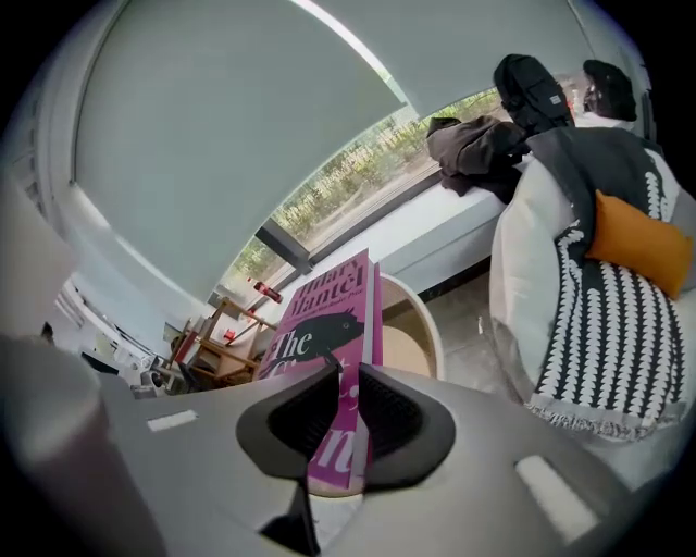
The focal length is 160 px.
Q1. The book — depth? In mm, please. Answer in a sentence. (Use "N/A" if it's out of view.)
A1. Relative to the camera, the book sits at a depth of 159 millimeters.

